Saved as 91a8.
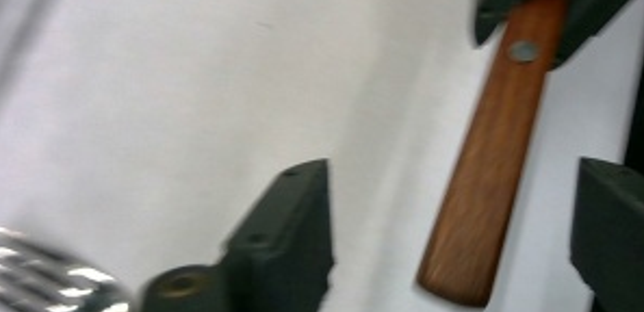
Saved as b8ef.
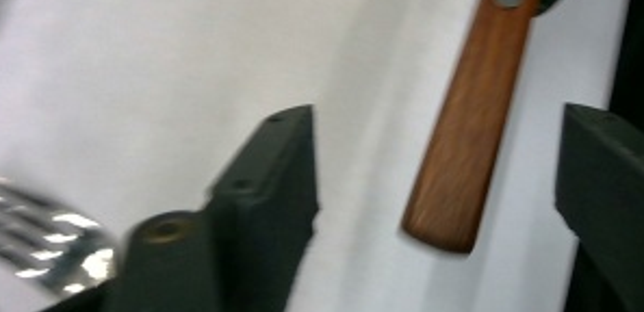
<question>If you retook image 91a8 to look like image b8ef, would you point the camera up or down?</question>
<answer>down</answer>
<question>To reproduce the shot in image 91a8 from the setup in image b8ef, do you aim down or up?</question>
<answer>up</answer>
